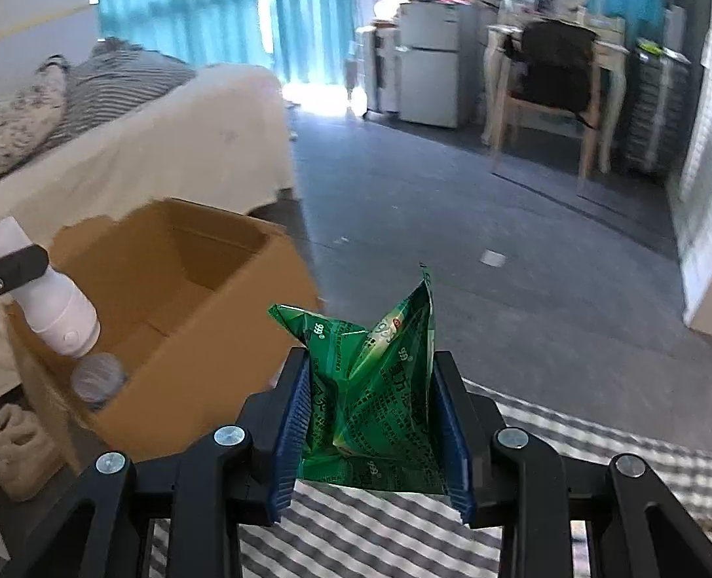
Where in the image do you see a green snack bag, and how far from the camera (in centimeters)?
(371,387), 10.5 centimeters

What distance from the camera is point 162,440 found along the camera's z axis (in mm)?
290

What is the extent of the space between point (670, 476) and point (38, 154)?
1.648 m

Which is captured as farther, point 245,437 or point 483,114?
point 483,114

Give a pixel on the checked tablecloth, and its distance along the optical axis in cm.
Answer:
(371, 570), 25.2 cm

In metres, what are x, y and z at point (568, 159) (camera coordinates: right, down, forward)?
(1.187, -0.706, 1.945)

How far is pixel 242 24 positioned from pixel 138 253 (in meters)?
3.202

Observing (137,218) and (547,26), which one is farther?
(547,26)

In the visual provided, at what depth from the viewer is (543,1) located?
1.689 m

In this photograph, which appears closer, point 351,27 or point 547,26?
point 547,26

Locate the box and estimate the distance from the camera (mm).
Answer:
[214, 315], 341 mm

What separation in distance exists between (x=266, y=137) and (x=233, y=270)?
1.103 metres

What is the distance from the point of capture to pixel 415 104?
2.345 metres

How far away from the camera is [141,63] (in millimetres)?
1277

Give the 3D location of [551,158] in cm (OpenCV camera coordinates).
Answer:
(108.3, -70.5, 196.1)

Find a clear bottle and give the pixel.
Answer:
(96, 380)

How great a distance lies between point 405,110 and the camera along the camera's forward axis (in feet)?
7.898

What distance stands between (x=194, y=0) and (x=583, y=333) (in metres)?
3.252

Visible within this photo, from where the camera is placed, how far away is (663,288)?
114.0 centimetres

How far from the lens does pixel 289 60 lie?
123.80 inches

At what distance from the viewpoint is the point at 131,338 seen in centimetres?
50.4
